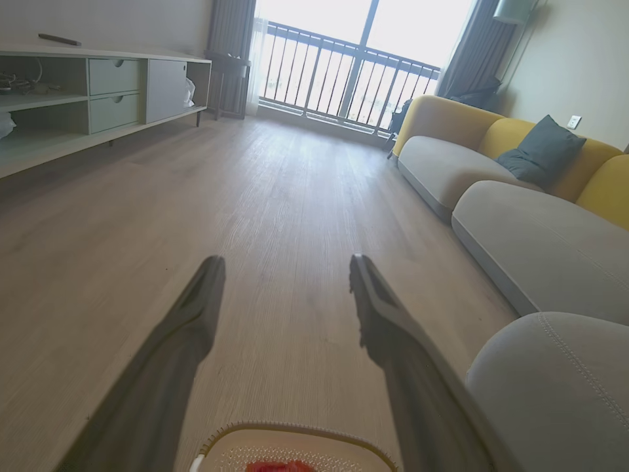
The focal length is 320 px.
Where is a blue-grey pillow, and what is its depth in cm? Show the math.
Location: (538, 161)
Opposite edges: (518, 179), (562, 127)
Apparent size = sqrt((562 - 518)^2 + (179 - 127)^2) = 68 px
Physical size ≈ 36.5 cm
Distance = focal length * physical size / apparent size = 320 * 36.5 / 68 = 171.8 cm
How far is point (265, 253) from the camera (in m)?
1.140
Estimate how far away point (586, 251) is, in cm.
93.6
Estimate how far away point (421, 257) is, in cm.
138.1
